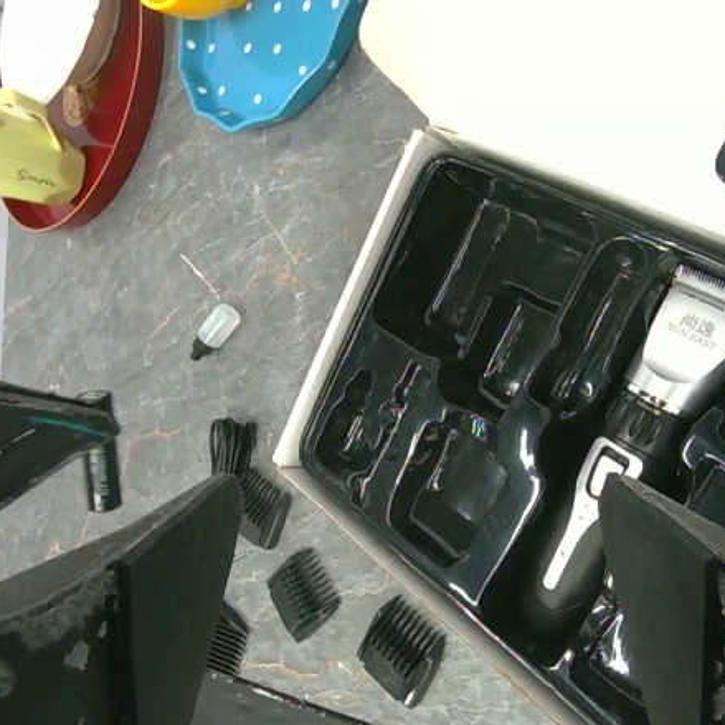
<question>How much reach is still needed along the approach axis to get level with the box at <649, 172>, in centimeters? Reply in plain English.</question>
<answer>In the gripper's forward direction, the gap from the tips to the box at <649, 172> measures 15.8 centimeters.</answer>
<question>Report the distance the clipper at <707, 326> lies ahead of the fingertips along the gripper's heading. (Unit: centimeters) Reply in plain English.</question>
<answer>Only counting the approach direction, the clipper at <707, 326> is forward of the fingertip plane by 11.4 centimeters.</answer>
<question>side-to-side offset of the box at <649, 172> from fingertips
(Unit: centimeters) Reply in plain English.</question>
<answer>To be in line with the box at <649, 172>, the fingertips should slide 9.3 centimeters right.</answer>
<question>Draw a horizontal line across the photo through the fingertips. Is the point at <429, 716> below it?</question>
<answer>Yes.</answer>
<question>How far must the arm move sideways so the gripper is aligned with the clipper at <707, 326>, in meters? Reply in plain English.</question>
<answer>The left/right displacement of the clipper at <707, 326> relative to the tool tip is 0.119 meters right.</answer>
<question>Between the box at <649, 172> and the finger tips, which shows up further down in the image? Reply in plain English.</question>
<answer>In the image, the finger tips appear further down.</answer>
